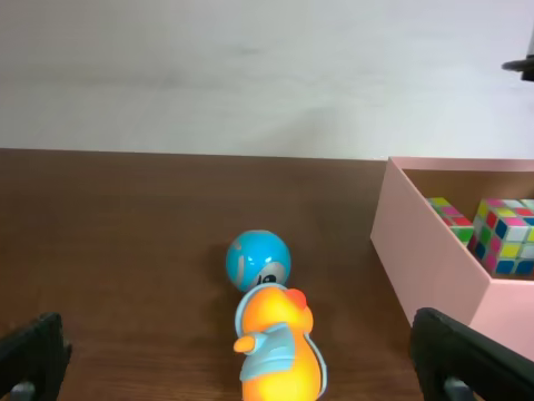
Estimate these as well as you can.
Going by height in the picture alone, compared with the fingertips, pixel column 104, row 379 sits lower.
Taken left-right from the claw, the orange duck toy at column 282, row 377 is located 1 inch right.
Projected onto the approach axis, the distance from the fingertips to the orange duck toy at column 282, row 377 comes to 3 inches.
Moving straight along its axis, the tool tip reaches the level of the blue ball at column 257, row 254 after 8 inches.
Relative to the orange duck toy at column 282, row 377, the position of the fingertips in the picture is higher.
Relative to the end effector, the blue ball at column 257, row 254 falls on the right.
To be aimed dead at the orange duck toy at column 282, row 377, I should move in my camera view down.
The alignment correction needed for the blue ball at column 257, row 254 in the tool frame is 1 inch to the right and 4 inches down.
